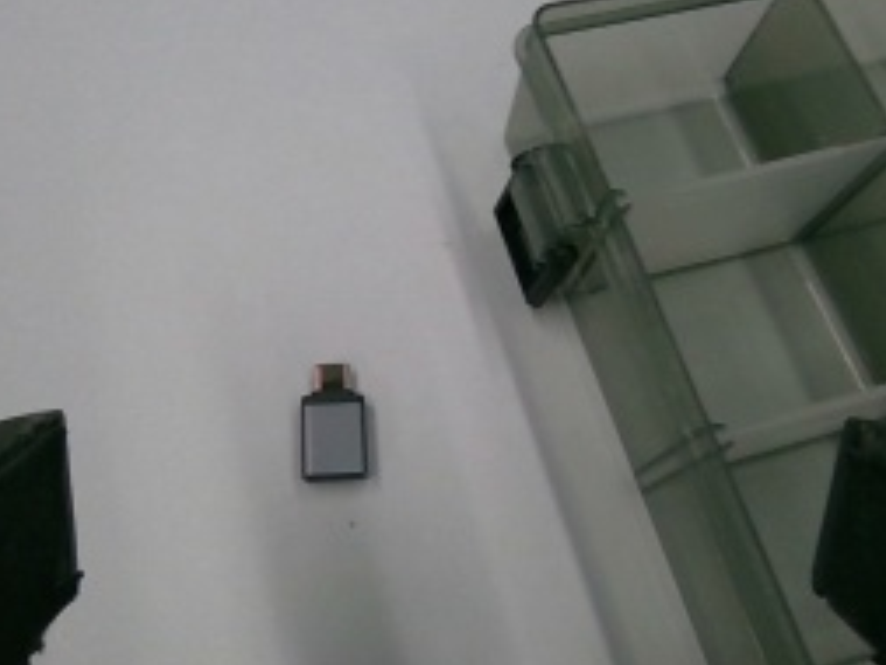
the small dark adapter width across:
0.014 meters
the small dark adapter length:
0.026 meters
the small dark adapter z distance from camera:
0.171 meters
